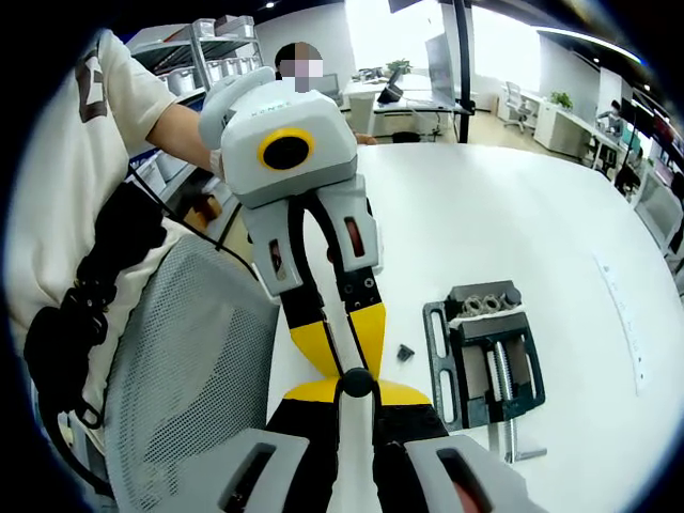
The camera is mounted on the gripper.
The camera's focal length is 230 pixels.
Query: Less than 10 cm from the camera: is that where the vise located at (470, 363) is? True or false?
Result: False.
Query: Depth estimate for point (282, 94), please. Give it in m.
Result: ~0.083 m.
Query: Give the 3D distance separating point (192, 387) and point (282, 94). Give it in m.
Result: ~0.285 m.
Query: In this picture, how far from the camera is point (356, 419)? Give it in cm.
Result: ~19.9 cm.
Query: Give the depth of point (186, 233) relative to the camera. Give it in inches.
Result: ~8.5 in.
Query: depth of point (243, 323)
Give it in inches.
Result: ~10.6 in.
